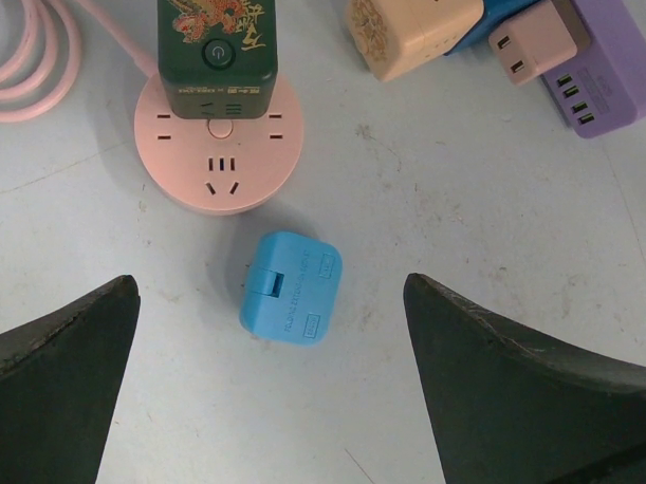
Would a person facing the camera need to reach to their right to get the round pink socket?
Yes
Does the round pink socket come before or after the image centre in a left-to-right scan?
Before
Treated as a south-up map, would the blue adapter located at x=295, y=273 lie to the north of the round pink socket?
Yes
